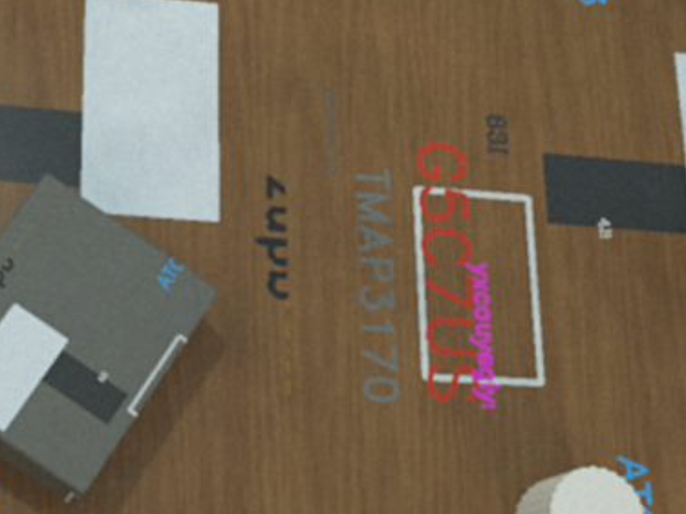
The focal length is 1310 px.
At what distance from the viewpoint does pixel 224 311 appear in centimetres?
46.5

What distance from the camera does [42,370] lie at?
1.343ft

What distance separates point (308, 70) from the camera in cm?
50.6

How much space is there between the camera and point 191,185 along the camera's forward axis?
0.476 meters

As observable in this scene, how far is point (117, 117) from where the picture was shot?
47.5cm

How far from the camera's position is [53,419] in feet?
1.330

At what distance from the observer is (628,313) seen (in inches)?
20.34
